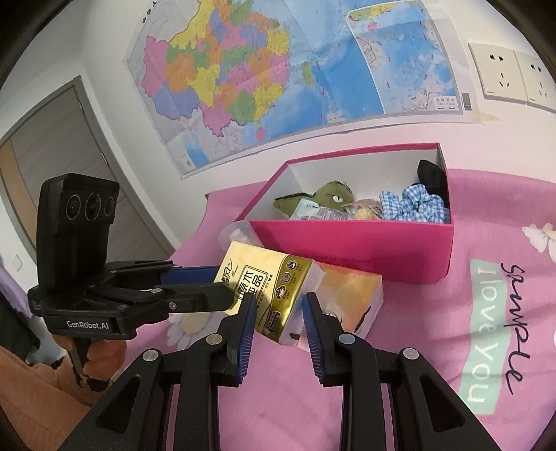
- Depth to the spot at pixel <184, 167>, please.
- 0.720 metres
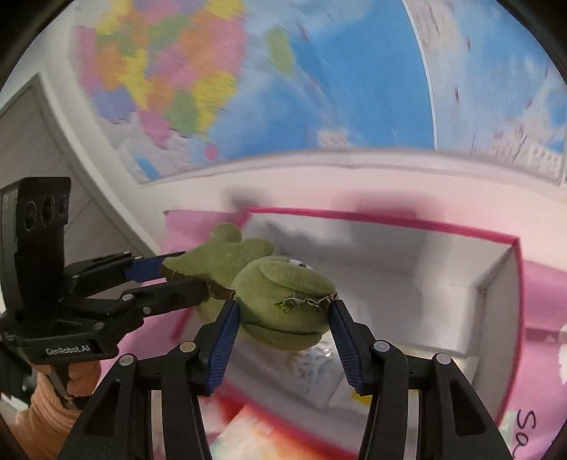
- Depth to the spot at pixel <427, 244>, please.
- 0.160 metres
